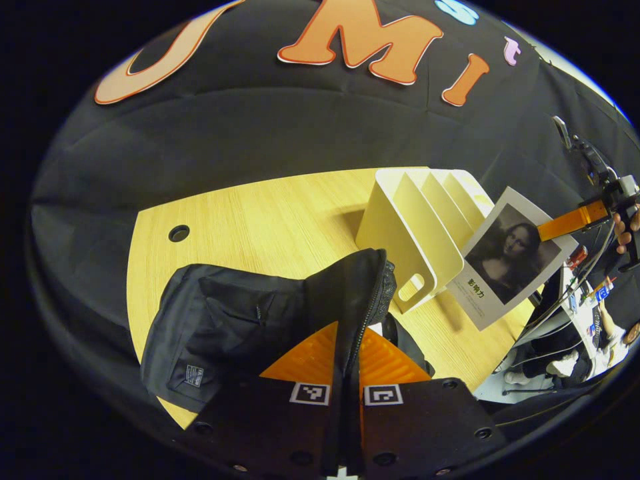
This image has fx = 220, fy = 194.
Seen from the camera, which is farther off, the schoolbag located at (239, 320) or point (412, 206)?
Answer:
Point (412, 206)
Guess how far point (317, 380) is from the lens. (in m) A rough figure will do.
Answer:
~0.07 metres
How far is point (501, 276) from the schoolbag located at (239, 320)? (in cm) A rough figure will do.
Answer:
~43 centimetres
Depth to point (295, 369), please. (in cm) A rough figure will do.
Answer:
~8 centimetres
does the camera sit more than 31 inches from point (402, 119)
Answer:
No
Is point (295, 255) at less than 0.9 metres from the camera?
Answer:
Yes
